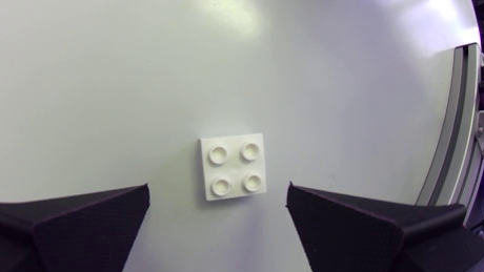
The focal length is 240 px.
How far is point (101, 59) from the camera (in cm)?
12.7
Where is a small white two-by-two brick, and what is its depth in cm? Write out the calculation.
Pixel: (233, 153)
Edge pixels: (203, 170), (264, 164)
Size in the image = sqrt((264 - 203)^2 + (170 - 164)^2) = 61 px
Physical size: about 3.3 cm
Distance = focal length * physical size / size in the image = 240 * 3.3 / 61 = 13.0 cm
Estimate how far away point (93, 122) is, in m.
0.127
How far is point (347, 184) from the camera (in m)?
0.146
